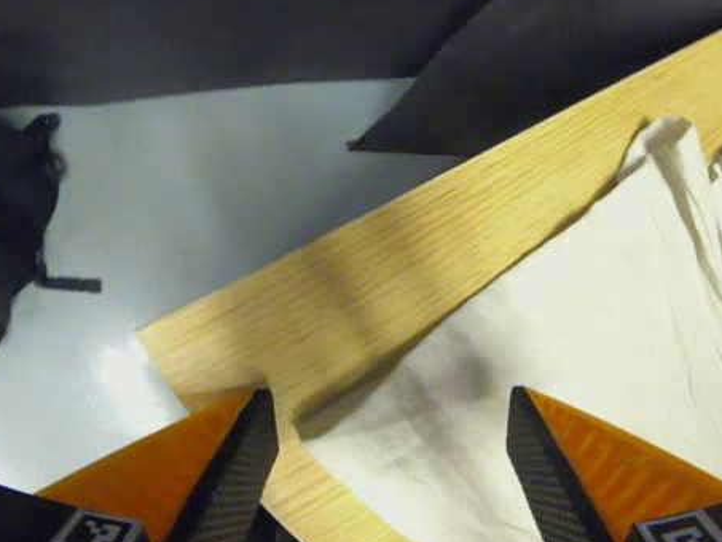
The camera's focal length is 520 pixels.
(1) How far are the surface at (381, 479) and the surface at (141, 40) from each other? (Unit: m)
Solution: 0.698
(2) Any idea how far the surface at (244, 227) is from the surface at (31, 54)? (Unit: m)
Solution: 0.505
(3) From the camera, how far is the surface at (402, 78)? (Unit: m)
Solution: 0.995
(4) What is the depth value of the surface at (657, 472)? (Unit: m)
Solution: 0.095
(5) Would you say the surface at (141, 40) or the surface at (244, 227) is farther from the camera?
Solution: surface at (244, 227)
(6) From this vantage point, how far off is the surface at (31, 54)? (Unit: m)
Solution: 0.542
